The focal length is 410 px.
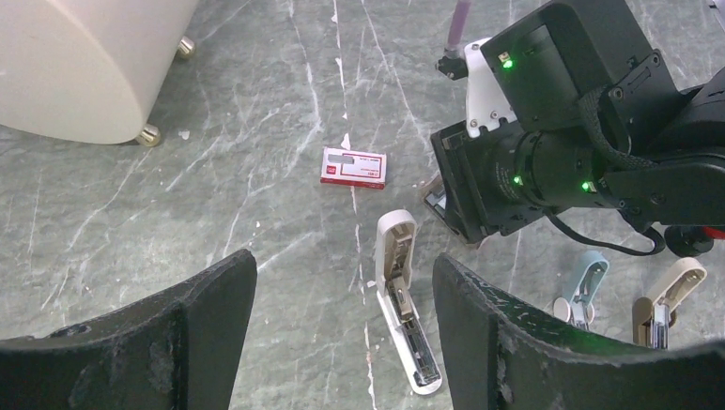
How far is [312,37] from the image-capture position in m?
0.52

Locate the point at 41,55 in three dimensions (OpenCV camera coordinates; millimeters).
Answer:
(-230, -107, 288)

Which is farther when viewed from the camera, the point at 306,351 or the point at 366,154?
the point at 366,154

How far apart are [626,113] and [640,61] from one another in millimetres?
30

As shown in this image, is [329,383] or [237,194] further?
[237,194]

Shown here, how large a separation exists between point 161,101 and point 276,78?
0.439 feet

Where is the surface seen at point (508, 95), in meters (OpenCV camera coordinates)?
(0.087, -0.066, 0.243)

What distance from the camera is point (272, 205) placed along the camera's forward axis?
0.42m

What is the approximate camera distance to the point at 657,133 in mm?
210

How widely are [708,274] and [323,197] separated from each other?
43.9 cm

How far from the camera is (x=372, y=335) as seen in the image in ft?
1.25

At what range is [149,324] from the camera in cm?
7.9

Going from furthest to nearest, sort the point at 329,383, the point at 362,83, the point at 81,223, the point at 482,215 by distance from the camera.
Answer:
the point at 362,83
the point at 81,223
the point at 329,383
the point at 482,215

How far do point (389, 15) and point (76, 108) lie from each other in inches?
15.50

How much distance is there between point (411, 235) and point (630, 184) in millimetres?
158

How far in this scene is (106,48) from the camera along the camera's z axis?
0.28 metres

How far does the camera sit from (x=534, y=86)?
227 millimetres

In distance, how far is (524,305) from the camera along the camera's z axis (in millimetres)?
95

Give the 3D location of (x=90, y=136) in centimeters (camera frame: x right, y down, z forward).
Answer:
(-26.8, -6.8, 39.5)

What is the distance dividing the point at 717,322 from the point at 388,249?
0.38 metres

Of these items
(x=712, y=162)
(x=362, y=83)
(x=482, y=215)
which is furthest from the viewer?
(x=362, y=83)

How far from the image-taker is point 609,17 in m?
0.20

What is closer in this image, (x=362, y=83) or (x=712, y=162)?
(x=712, y=162)
